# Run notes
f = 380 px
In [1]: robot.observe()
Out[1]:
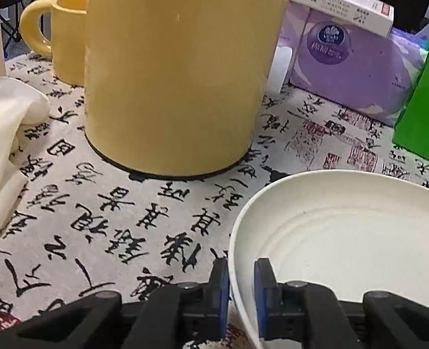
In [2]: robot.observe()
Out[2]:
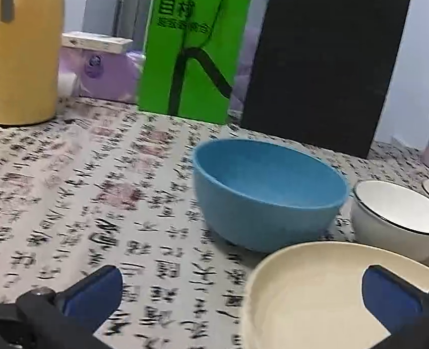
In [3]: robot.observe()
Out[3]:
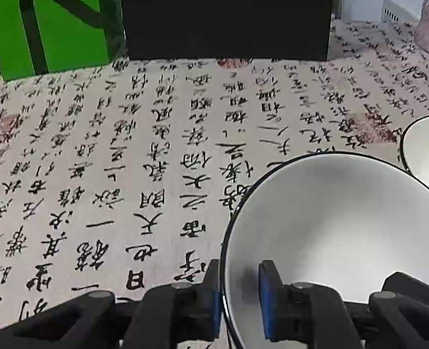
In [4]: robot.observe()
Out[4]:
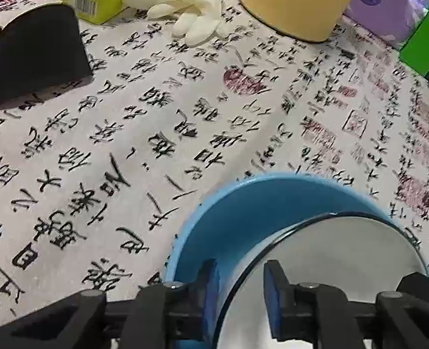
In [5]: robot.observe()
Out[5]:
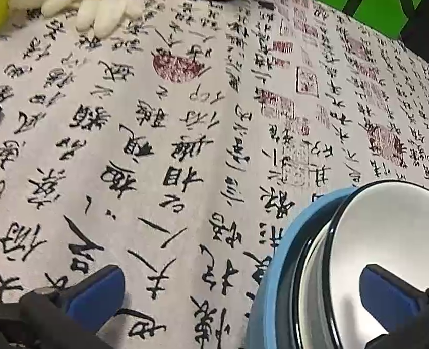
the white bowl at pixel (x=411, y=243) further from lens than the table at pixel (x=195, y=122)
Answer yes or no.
no

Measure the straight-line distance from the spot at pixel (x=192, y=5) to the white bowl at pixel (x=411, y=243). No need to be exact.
14 inches

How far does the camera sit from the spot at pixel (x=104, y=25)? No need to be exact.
12 inches

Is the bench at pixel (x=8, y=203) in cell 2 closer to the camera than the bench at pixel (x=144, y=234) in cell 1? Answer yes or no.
no

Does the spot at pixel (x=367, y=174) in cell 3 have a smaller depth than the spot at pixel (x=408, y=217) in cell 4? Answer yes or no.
yes

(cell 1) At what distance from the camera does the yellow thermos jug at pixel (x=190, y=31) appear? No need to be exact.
8 inches

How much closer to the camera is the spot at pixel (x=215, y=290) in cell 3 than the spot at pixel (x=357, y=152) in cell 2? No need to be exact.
23 inches

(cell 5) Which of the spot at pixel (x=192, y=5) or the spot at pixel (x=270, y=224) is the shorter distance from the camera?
the spot at pixel (x=270, y=224)

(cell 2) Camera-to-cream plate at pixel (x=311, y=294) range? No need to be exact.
11 inches

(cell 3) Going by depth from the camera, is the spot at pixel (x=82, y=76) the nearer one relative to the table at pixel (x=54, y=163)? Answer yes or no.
no

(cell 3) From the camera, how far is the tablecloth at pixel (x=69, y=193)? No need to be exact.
12 inches

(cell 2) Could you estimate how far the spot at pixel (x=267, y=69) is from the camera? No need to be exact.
27 inches

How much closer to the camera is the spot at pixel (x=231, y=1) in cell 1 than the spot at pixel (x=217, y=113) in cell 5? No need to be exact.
3 inches

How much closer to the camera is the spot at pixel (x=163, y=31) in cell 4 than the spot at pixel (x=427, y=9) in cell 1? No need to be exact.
128 inches

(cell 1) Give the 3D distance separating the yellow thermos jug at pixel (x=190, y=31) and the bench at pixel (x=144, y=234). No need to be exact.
5 inches

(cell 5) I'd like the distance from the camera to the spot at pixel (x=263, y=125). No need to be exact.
11 inches

